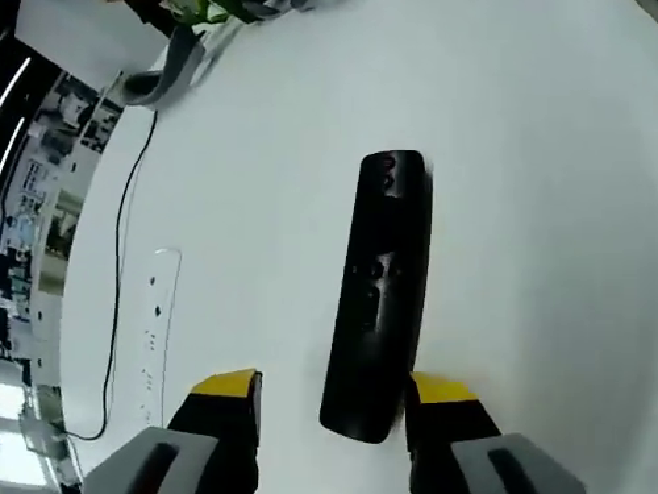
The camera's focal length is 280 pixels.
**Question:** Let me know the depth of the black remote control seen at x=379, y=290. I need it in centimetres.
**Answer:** 12.7

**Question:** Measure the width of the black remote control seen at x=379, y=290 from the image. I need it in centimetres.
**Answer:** 4.1

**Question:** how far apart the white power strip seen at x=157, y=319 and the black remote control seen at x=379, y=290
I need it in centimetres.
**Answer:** 22.6

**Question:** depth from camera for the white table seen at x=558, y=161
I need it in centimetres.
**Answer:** 11.8

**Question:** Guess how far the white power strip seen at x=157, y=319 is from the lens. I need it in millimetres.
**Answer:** 223

